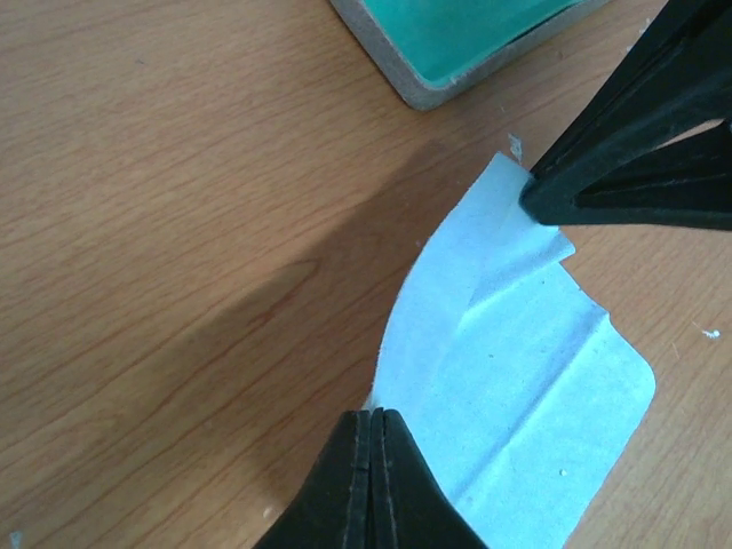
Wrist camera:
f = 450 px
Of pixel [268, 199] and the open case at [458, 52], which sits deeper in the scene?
The open case at [458, 52]
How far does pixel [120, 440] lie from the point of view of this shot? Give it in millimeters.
123 millimeters
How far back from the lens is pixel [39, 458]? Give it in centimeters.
11.6 centimeters
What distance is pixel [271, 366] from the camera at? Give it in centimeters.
13.9 centimeters
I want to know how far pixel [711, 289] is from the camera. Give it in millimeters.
202 millimeters
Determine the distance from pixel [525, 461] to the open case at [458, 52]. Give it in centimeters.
16.2 centimeters
